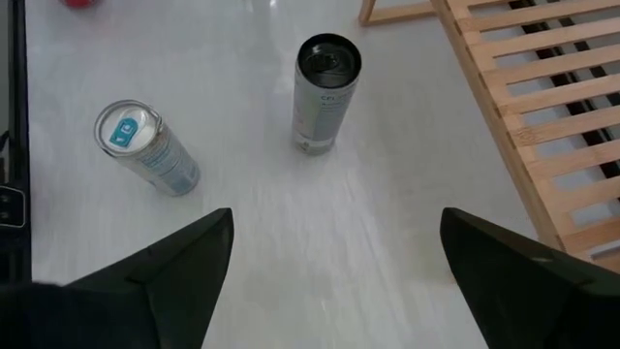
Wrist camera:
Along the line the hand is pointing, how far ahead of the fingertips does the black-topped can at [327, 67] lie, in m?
0.186 metres
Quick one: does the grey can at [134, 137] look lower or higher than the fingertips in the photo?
higher
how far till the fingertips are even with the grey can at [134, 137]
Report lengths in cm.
15.5 centimetres
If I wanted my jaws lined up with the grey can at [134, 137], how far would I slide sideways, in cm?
left: 15.5 centimetres
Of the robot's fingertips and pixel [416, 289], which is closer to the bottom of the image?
pixel [416, 289]
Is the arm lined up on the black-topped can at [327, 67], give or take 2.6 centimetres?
no
